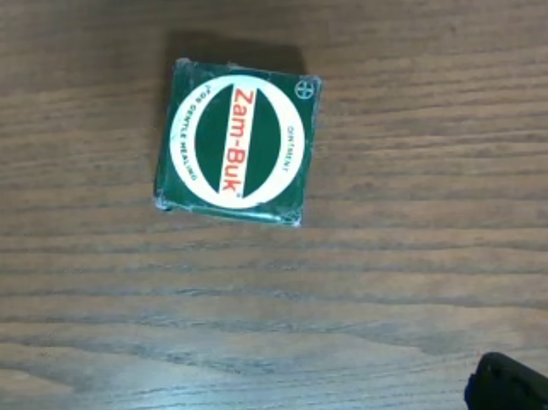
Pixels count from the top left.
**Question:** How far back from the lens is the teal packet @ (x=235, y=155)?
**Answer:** 23.0 centimeters from the camera.

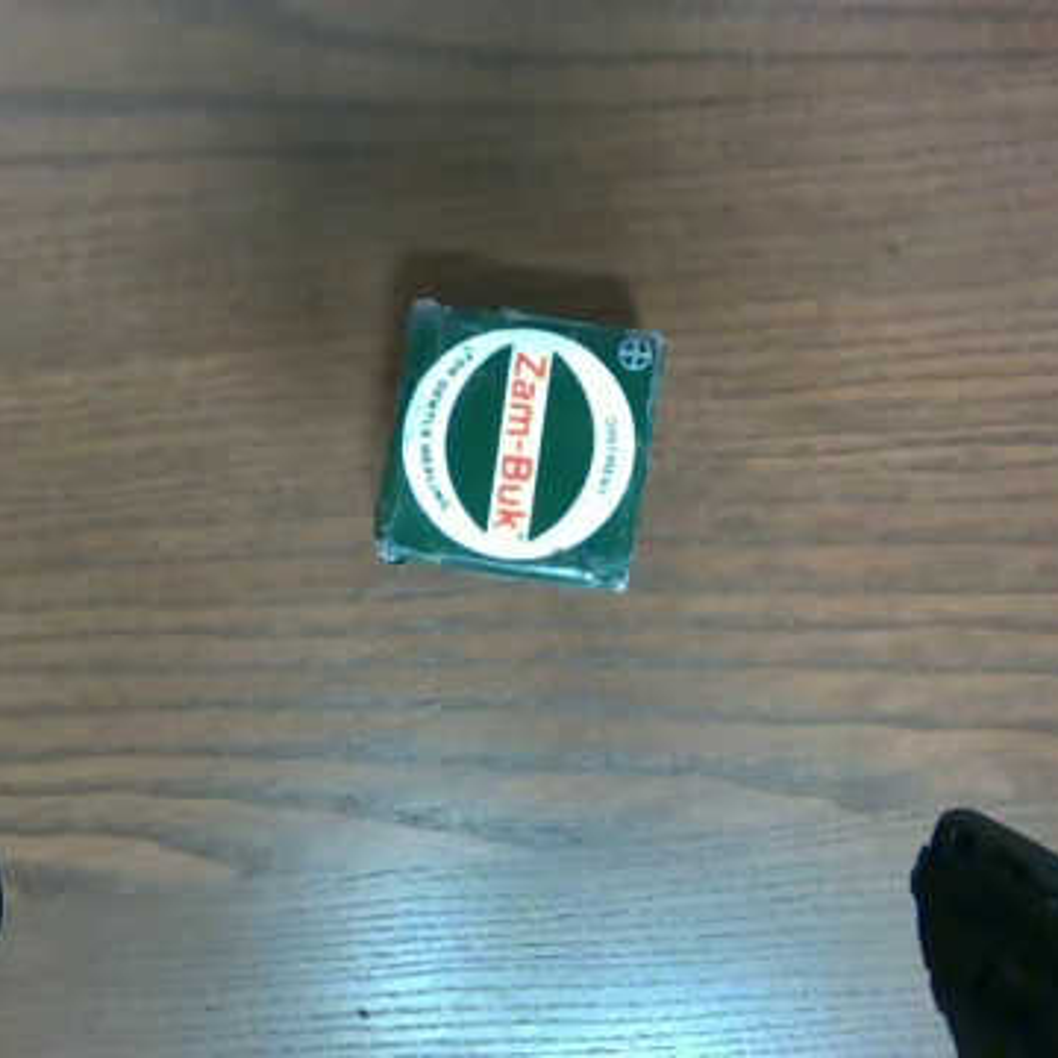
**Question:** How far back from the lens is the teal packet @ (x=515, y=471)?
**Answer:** 23.0 centimeters from the camera.

